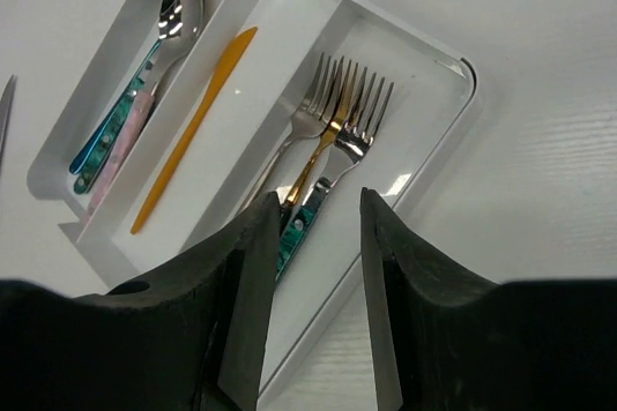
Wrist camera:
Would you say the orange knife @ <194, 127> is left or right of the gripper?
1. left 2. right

1

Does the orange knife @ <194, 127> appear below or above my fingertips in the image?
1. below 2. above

2

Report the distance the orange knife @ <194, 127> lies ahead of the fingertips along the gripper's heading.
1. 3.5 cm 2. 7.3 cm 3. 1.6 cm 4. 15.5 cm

4

